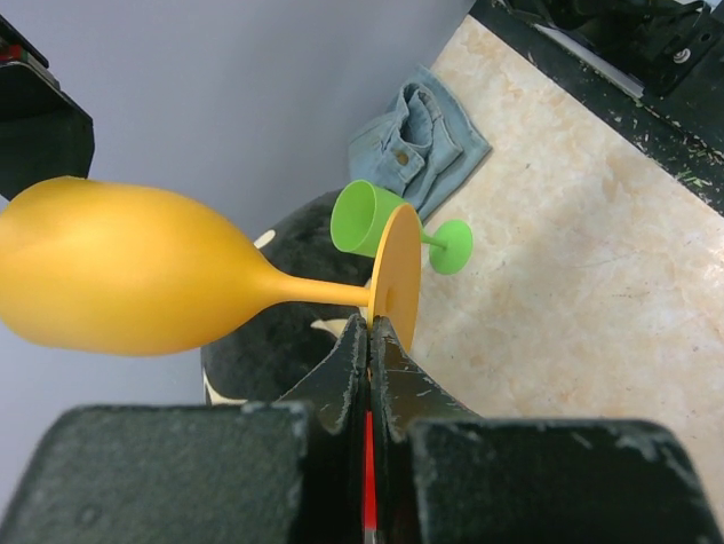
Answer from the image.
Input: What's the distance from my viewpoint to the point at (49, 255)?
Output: 5.1 in
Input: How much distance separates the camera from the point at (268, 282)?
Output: 6.0 in
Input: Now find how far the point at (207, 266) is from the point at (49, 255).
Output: 1.7 in
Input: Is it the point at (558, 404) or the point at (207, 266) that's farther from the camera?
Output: The point at (558, 404)
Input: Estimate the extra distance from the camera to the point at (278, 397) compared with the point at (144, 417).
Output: 19.0 in
